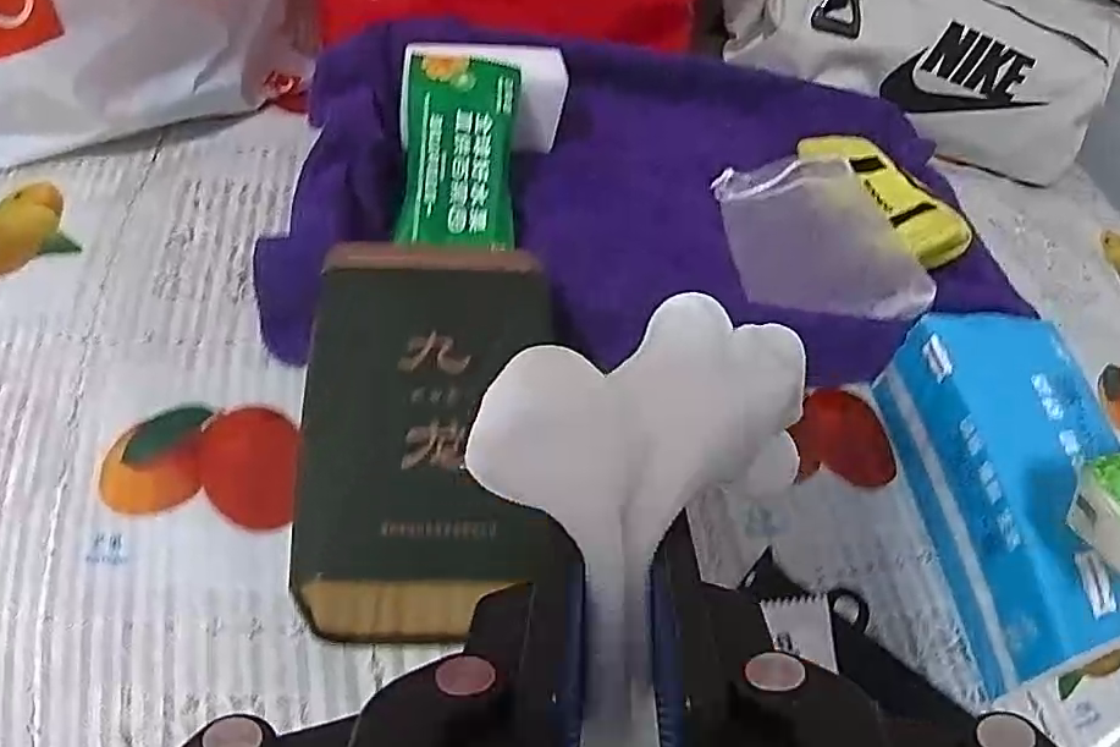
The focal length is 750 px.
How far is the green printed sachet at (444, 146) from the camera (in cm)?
34.7
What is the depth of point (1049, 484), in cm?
24.9
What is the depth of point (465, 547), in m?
0.187
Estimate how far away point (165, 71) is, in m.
0.307
